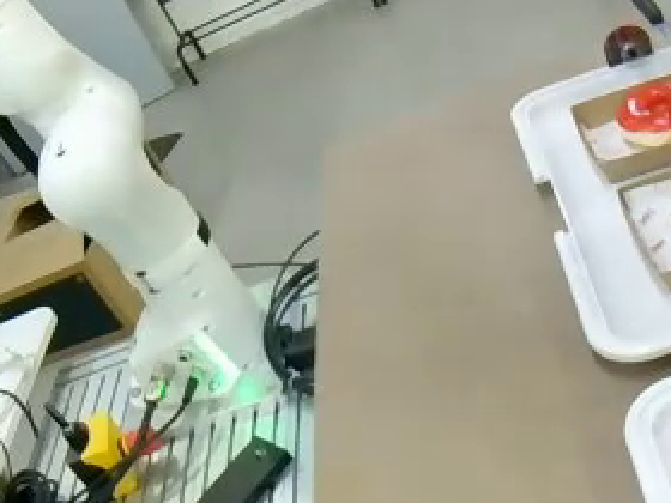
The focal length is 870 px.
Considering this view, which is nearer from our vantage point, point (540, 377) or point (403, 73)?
point (540, 377)

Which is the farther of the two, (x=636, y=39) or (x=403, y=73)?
(x=403, y=73)

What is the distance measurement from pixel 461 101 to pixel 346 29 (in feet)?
9.662

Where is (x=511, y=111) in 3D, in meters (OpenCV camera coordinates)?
(0.210, -0.172, 1.026)

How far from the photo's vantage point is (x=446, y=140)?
3.396 feet

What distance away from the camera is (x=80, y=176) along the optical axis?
34.69 inches

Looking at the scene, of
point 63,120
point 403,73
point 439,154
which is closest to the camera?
point 63,120

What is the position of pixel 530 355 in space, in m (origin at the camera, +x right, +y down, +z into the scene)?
(0.162, 0.085, 0.702)

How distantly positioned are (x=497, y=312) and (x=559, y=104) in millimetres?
322

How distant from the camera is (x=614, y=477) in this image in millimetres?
573

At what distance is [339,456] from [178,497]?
33.3cm

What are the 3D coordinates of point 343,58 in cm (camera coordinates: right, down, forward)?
(2.8, -82.8, 366.1)

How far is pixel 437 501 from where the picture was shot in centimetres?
62.9

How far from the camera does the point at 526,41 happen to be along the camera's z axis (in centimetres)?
309.5

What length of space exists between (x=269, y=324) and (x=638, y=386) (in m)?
0.555

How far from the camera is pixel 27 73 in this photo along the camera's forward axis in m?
0.865

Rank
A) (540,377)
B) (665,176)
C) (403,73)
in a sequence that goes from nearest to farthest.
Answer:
(540,377)
(665,176)
(403,73)

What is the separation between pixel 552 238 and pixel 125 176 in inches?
17.51

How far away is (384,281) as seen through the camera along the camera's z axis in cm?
87.1

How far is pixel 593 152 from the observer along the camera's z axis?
2.844 ft

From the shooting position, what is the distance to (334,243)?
0.965 metres

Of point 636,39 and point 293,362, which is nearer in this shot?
point 636,39

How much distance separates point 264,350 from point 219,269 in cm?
11.6
